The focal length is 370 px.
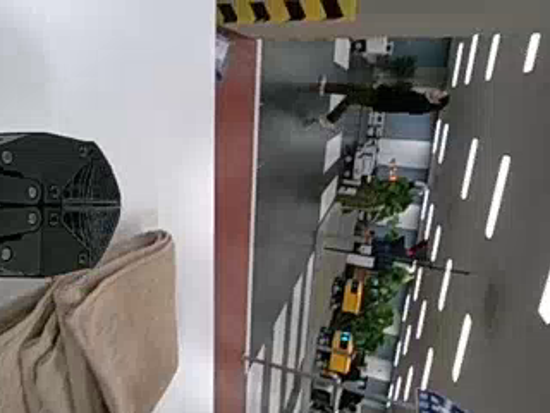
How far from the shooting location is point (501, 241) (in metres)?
5.589

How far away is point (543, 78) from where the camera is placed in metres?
4.832

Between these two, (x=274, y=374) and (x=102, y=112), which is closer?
(x=102, y=112)

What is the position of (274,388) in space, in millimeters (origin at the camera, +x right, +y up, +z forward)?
(-20, -2465, 5062)

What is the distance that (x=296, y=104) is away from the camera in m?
4.319

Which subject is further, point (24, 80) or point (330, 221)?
point (330, 221)

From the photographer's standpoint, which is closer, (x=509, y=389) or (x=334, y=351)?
(x=509, y=389)

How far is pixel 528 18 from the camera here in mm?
1860

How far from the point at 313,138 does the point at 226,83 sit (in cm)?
313.7

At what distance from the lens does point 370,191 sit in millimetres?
9465

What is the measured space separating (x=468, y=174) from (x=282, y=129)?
5769 millimetres

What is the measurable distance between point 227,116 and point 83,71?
2383mm

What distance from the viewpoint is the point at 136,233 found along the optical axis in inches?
15.21

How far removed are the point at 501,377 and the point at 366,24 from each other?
473.8 centimetres

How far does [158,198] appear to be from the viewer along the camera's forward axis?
415mm

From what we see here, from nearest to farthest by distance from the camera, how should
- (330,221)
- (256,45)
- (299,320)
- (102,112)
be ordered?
(102,112) → (256,45) → (299,320) → (330,221)

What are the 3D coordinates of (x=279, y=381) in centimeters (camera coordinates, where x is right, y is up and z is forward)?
(5.2, -249.4, 533.1)

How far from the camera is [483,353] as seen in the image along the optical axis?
18.440 ft

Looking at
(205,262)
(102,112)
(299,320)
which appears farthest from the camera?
(299,320)

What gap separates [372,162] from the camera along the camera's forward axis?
31.756 ft

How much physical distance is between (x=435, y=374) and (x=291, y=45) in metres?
8.031

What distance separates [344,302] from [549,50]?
6.849 meters

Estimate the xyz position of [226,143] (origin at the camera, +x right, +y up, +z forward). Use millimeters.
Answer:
(-355, 450, 2649)
